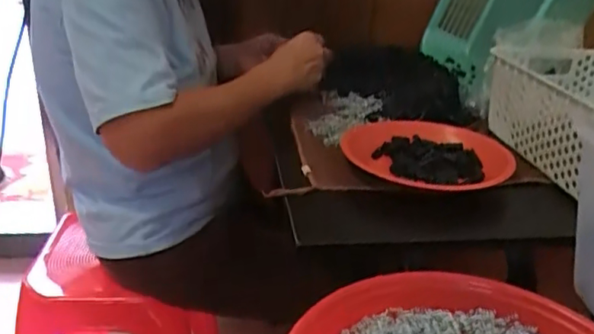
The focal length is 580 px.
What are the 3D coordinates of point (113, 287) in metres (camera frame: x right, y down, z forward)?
(-0.294, 0.192, 0.919)

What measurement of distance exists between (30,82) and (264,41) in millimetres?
1515

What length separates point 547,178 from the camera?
67.5 cm

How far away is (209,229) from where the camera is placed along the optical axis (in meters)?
0.856

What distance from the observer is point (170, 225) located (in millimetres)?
893

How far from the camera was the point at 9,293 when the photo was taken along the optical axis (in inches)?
69.97

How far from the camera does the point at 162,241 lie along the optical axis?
2.795 ft

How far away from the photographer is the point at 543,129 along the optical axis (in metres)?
0.666

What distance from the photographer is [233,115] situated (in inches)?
31.15

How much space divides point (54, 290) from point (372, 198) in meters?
0.581

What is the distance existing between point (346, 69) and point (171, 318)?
513mm

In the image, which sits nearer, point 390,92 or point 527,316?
point 527,316

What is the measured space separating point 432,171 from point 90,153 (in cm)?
47.3

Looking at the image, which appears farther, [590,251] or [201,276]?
[201,276]

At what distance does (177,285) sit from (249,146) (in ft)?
0.836

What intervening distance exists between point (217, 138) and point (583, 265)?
0.504 m

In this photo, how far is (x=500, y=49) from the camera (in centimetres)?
80.6

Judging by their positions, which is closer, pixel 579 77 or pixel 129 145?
pixel 129 145

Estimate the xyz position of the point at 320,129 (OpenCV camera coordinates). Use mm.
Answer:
(32, -52, 794)

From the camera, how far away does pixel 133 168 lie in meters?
0.763

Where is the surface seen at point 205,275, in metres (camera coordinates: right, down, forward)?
(-0.144, 0.170, 0.902)

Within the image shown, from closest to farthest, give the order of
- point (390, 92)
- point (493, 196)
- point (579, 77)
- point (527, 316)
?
point (527, 316)
point (493, 196)
point (579, 77)
point (390, 92)

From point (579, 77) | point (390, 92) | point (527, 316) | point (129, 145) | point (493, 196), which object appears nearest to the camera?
point (527, 316)
